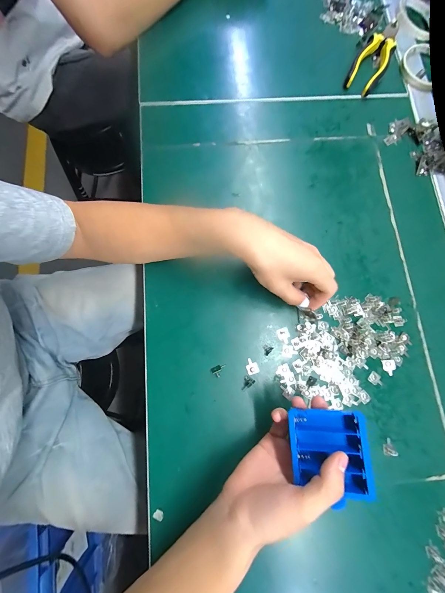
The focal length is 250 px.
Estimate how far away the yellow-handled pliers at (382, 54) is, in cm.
41.4
